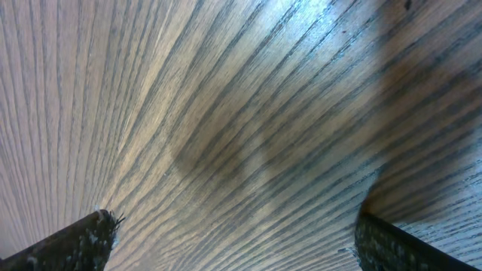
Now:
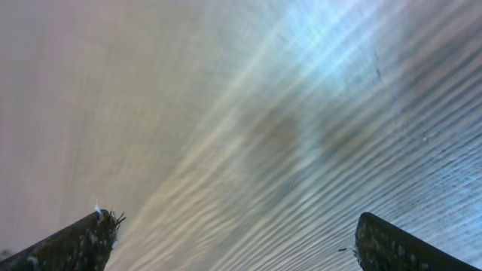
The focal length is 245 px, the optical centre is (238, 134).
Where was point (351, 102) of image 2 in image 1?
[350, 74]
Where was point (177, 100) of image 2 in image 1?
[90, 82]
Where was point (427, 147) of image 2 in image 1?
out of view
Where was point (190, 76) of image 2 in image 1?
[97, 44]
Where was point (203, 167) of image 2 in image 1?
[146, 172]
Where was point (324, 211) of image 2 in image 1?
[311, 232]
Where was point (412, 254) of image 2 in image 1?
on the gripper
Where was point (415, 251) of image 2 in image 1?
on the gripper
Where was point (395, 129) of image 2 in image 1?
[430, 119]
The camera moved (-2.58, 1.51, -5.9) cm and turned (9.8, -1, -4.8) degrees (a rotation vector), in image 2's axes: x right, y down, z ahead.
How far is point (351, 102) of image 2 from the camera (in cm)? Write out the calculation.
Match in image 1: (350, 74)
Lens distortion: small
Corrected for the turn = (350, 74) rotated by (-9.8, 1, 4.8) degrees = (355, 126)
Parallax in y = 126 - 102 = 24 px
Pixels from centre = 126 - 134 = -8 px
Depth = (focal length × move down - pixels from centre × move ahead) / parallax = (245 × 1.51 - (-8) × (-5.9)) / 24 = (369.95 - 47.2) / 24 = 322.75 / 24 = 13.4 cm
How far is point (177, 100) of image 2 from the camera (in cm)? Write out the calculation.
Match in image 1: (90, 82)
Lens distortion: small
Corrected for the turn = (90, 82) rotated by (-9.8, 1, 4.8) degrees = (102, 113)
Parallax in x = 102 - 177 = -75 px
Pixels from centre = 102 - 238 = -136 px
Depth = (focal length × move right - pixels from centre × move ahead) / parallax = (245 × (-2.58) - (-136) × (-5.9)) / (-75) = (-632.1 - 802.4) / (-75) = -1434.5 / (-75) = 19.1 cm
